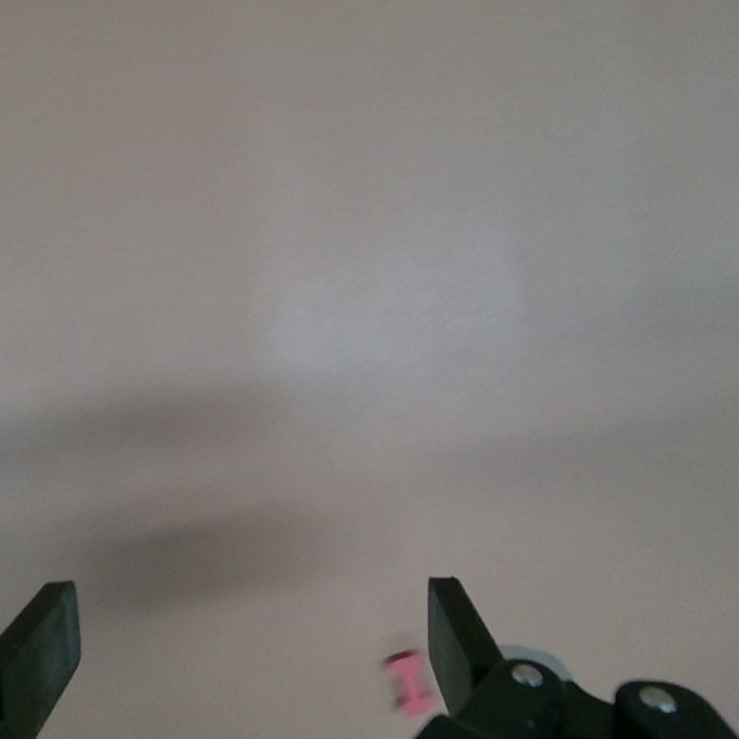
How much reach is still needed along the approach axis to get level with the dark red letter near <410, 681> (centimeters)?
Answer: ~14 centimeters
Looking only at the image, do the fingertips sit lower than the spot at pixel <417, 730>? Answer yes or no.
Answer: no
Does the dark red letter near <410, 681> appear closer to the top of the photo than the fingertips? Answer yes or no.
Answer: no
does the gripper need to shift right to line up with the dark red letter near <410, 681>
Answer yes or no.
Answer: yes
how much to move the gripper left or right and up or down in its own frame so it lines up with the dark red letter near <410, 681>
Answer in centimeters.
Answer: right 7 centimeters / down 12 centimeters
